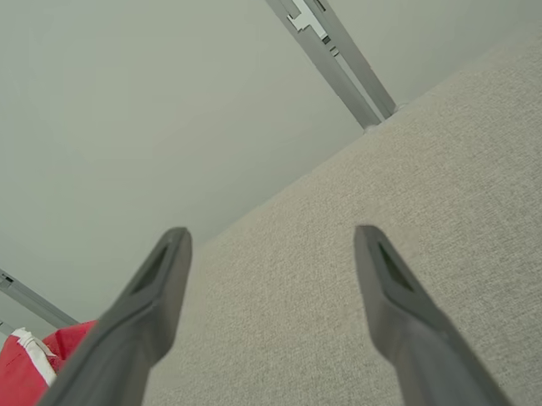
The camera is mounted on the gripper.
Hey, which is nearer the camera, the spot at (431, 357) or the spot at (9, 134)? spot at (431, 357)
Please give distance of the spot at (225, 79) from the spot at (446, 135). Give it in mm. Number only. 515
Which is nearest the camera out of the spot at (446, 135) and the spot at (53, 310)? spot at (446, 135)
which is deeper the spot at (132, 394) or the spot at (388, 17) spot at (388, 17)
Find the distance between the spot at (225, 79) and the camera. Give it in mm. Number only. 788
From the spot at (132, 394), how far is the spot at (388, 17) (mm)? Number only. 773
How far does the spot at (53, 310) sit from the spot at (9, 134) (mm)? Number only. 535
